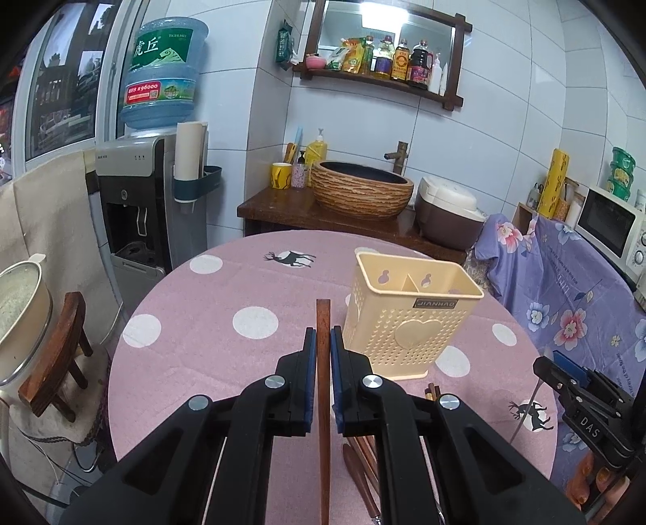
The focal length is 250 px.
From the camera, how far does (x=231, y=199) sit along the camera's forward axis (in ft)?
2.712

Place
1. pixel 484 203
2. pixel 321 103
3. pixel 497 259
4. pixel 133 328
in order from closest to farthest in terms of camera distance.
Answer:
1. pixel 133 328
2. pixel 497 259
3. pixel 321 103
4. pixel 484 203

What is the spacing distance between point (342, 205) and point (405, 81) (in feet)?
2.110

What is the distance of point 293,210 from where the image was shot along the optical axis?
2.589 feet

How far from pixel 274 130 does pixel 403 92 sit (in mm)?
604

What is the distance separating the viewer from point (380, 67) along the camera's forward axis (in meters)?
0.747

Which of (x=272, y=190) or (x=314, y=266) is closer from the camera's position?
(x=314, y=266)

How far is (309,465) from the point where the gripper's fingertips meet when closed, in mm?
177

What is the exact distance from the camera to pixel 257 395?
6.7 cm

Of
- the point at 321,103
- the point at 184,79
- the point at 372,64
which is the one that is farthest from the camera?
the point at 321,103

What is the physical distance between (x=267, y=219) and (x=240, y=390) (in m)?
0.609

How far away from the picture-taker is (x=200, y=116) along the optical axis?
0.668 metres

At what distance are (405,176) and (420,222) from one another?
1.424 feet

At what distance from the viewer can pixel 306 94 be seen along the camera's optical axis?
3.038ft

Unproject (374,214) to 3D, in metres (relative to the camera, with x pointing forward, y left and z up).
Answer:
(0.780, -0.166, 0.183)

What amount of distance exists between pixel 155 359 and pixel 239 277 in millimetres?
224

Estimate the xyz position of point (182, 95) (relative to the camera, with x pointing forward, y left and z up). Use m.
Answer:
(0.512, 0.423, 0.525)

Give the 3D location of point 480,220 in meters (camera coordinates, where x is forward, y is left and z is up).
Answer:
(0.650, -0.490, 0.158)

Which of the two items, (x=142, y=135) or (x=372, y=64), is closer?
(x=142, y=135)

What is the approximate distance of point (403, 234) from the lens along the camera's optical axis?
76.0 centimetres

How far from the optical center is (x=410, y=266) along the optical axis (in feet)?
0.921

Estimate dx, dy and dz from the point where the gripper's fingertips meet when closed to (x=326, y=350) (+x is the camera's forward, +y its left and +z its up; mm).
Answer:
(-12, -2, -5)

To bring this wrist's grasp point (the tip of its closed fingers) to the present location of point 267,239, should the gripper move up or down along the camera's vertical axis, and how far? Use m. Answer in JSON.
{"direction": "up", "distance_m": 0.112}

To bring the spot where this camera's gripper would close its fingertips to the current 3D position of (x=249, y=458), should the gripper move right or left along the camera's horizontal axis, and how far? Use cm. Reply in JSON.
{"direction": "left", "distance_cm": 1.7}

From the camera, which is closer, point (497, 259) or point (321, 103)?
point (497, 259)

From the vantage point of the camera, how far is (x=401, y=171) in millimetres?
984

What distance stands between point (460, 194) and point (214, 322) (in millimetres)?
708
